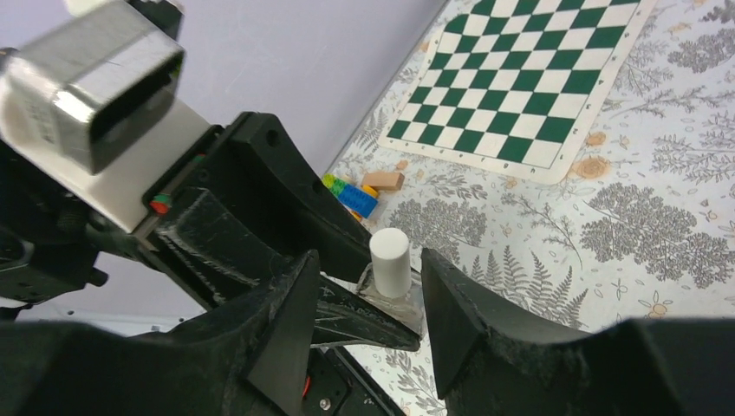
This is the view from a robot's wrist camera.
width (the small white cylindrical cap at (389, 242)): 1.5 cm
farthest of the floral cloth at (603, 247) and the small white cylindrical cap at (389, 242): the floral cloth
